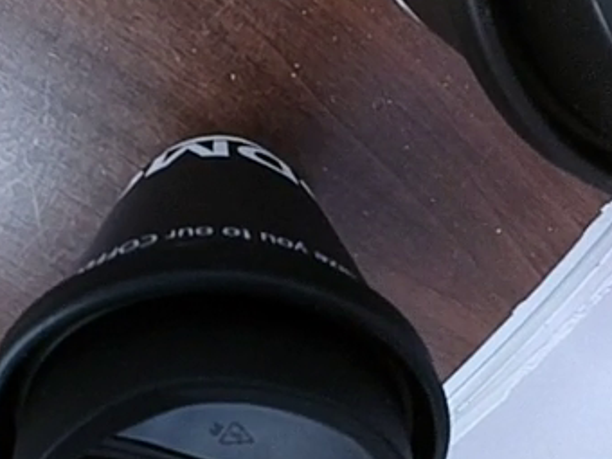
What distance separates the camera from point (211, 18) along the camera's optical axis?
173mm

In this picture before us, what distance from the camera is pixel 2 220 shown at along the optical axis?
0.630 feet

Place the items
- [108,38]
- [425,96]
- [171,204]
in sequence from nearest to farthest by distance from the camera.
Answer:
[171,204] → [108,38] → [425,96]

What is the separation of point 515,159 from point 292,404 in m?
0.153

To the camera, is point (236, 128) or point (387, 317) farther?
point (236, 128)

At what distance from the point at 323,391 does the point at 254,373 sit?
1.0cm

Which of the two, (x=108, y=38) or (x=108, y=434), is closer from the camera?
(x=108, y=434)

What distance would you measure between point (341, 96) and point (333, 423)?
0.125 meters

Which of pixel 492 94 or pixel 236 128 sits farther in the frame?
pixel 236 128

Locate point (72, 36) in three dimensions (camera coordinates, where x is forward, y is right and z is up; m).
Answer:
(0.169, -0.069, 0.059)

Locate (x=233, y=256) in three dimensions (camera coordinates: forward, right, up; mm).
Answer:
(92, -11, -4)

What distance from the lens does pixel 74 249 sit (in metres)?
0.200

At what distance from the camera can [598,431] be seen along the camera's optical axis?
239mm

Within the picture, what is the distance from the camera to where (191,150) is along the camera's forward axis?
0.168 meters

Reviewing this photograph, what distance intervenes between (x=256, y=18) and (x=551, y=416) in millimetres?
218

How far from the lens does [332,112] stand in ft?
0.627

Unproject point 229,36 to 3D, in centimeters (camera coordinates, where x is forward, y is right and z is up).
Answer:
(17.7, -2.2, 5.8)

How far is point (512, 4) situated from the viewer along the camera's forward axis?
2.86 inches

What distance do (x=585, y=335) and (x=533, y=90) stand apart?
0.753ft

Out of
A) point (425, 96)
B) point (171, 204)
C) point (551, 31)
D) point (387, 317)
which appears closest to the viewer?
point (551, 31)

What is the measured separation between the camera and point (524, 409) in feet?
0.914

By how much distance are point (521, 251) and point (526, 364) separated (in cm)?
6.5

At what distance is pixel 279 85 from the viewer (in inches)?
7.30
